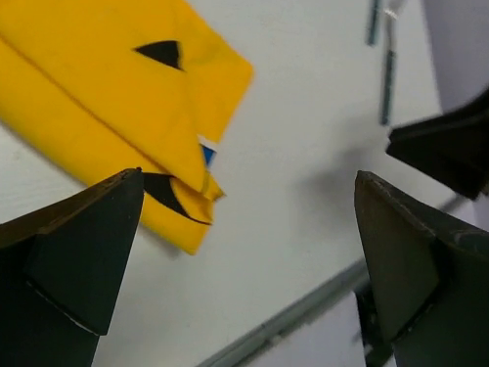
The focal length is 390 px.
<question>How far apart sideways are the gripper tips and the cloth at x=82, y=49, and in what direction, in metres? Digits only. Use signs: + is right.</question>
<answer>-0.125</answer>
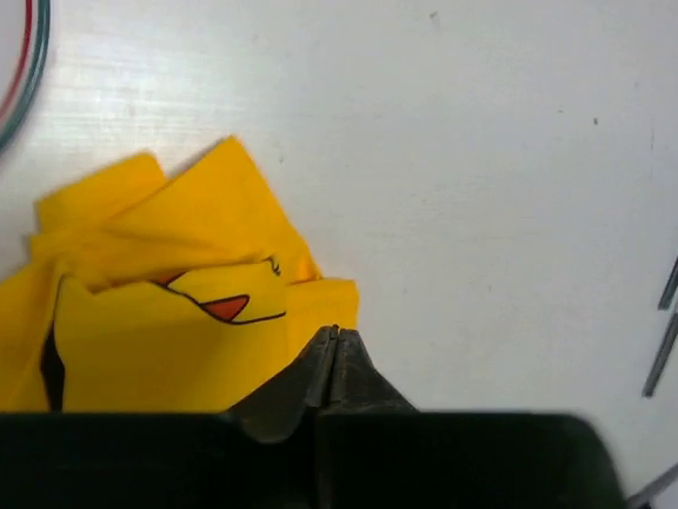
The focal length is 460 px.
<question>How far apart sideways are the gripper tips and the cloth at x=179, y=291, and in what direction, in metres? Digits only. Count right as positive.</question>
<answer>-0.064</answer>
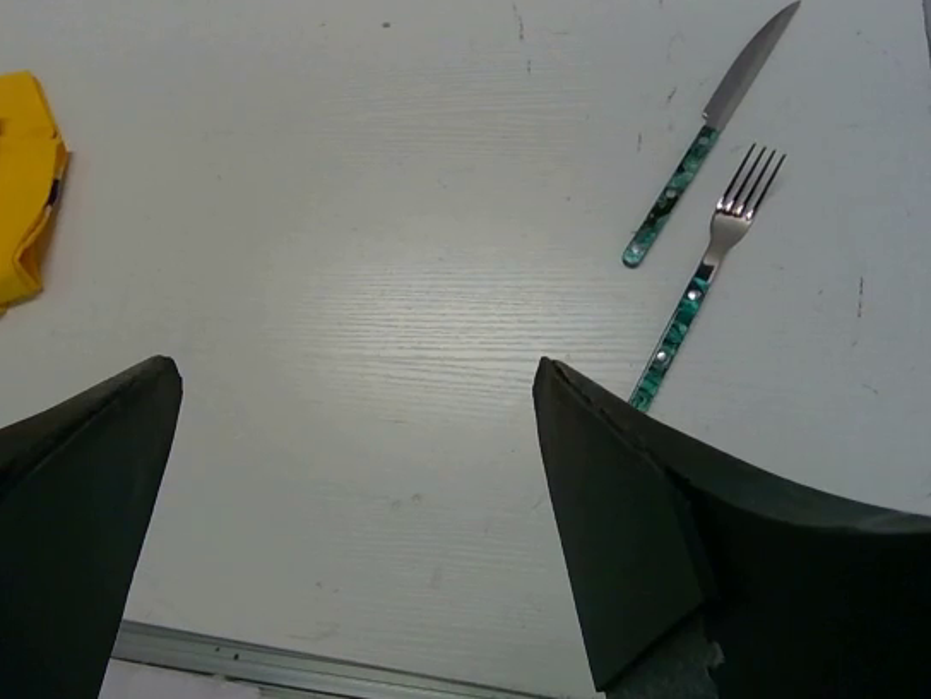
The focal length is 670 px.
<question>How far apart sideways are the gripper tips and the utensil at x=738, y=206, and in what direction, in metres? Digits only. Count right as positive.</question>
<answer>0.244</answer>
